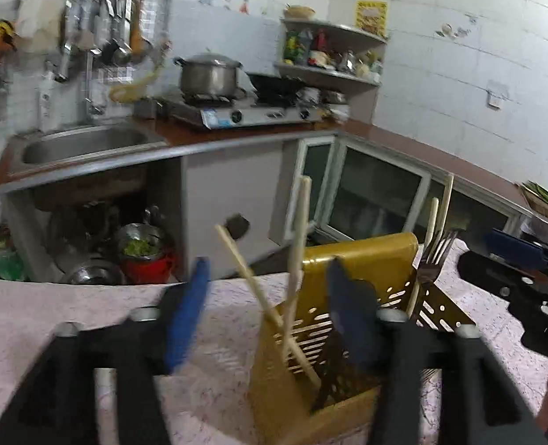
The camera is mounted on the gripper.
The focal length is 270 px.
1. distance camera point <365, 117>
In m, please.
1.792 metres.
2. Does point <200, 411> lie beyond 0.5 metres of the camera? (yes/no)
No.
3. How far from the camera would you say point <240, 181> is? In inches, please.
44.5 inches.
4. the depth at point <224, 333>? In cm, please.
28.1 centimetres.
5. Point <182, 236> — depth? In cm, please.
99.6 centimetres.
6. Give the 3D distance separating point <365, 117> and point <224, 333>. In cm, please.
188.9 centimetres.
